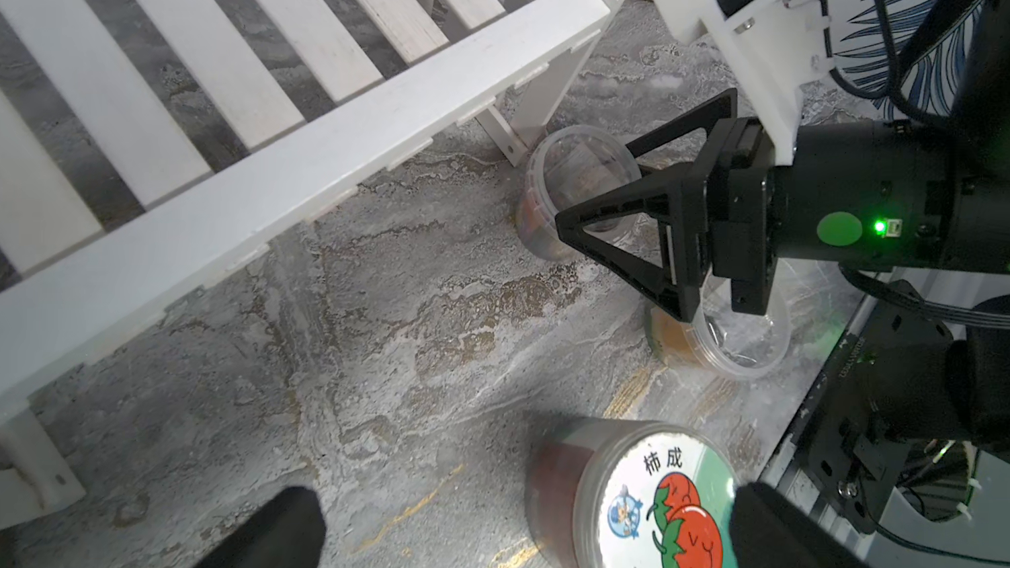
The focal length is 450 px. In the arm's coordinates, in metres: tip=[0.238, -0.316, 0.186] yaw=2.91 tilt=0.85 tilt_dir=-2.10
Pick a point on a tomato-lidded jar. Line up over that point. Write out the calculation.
Tomato-lidded jar: pixel (660, 528)
Where the gripper would land: (431, 457)
Gap right in the picture: about 0.089 m
Gap up in the picture: about -0.024 m
Picture right, in the arm's axes = (cos(yaw), sin(yaw)) = (cos(2.91), sin(2.91)) = (-0.973, 0.230)
Picture up, in the arm's axes = (-sin(yaw), cos(yaw)) = (-0.230, -0.973)
Move = gap right * picture right + gap up * picture up = 0.089 * (-0.973, 0.230) + (-0.024) * (-0.230, -0.973) = (-0.081, 0.044) m
Target = tip + move = (0.238, -0.316) + (-0.081, 0.044) = (0.157, -0.272) m
Distance to move = sqrt((-0.081)^2 + 0.044^2) = 0.092 m
Already lined up (within 0.02 m)? 0.092 >= 0.02, so no
